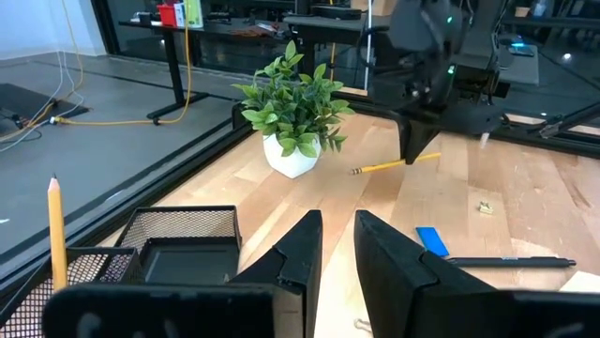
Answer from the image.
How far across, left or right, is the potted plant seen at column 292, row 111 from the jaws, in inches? 1.0 inches to the left.
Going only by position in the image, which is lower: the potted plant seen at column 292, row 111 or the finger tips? In the image, the finger tips appear lower than the potted plant seen at column 292, row 111.
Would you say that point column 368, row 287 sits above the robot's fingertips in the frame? No.
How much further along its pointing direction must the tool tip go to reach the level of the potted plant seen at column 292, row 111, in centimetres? 31.7 centimetres more.
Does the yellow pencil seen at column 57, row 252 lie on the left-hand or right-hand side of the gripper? I'm going with left.
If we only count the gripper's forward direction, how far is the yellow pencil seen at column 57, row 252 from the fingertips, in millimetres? 65 millimetres in the pointing direction.
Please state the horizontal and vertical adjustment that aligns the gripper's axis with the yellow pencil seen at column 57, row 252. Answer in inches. Move 6.5 inches to the left and 2.3 inches down.
